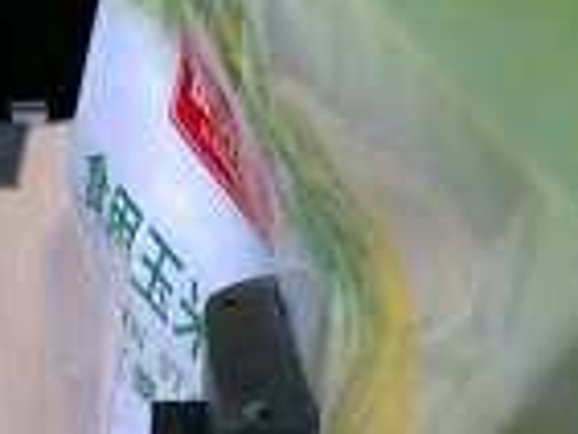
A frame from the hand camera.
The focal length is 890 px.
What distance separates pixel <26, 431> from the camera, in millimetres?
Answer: 348
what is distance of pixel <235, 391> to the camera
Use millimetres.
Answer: 82
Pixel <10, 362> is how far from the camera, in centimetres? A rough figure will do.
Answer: 37
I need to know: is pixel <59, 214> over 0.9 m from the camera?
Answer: no
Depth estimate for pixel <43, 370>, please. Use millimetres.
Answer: 365
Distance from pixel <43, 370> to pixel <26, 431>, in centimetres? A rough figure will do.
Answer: 3
